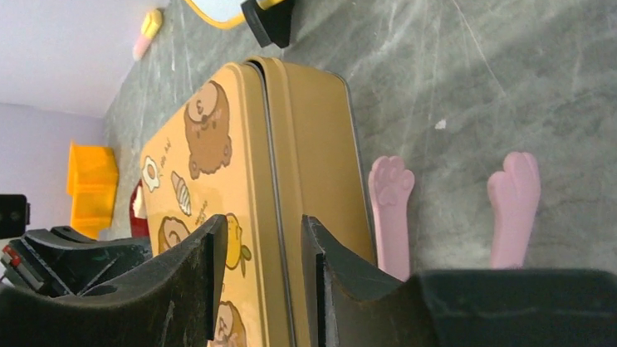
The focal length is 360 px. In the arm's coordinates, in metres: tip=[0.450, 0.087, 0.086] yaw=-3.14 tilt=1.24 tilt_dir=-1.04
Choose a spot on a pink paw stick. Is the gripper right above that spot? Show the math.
Pink paw stick: at (514, 183)
Going straight down, the gripper lands at: (350, 221)
Offset right in the image ≈ 0.074 m
Offset up in the image ≈ 0.014 m
Image right, in the arm's axes = (cos(yaw), sin(yaw)) = (cos(-3.14), sin(-3.14)) = (-1.000, -0.002)
Image up, in the arm's axes = (-sin(yaw), cos(yaw)) = (0.002, -1.000)
Move = offset right × image right + offset up × image up = 0.074 × (-1.000, -0.002) + 0.014 × (0.002, -1.000) = (-0.074, -0.014) m
New position = tip + move = (0.450, 0.087) + (-0.074, -0.014) = (0.376, 0.073) m
Distance to move = √((-0.074)² + (-0.014)²) = 0.075 m
Lined up (within 0.02 m)? 0.075 ≥ 0.02, so no
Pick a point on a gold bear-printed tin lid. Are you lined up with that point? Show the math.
Gold bear-printed tin lid: at (194, 159)
Going straight down, the gripper lands at: (350, 221)
Offset right in the image ≈ -0.070 m
Offset up in the image ≈ 0.034 m
Image right, in the arm's axes = (cos(yaw), sin(yaw)) = (cos(-3.14), sin(-3.14)) = (-1.000, -0.002)
Image up, in the arm's axes = (-sin(yaw), cos(yaw)) = (0.002, -1.000)
Move = offset right × image right + offset up × image up = -0.070 × (-1.000, -0.002) + 0.034 × (0.002, -1.000) = (0.070, -0.034) m
New position = tip + move = (0.450, 0.087) + (0.070, -0.034) = (0.520, 0.053) m
Distance to move = √(0.070² + (-0.034)²) = 0.078 m
Lined up (within 0.02 m)? 0.078 ≥ 0.02, so no
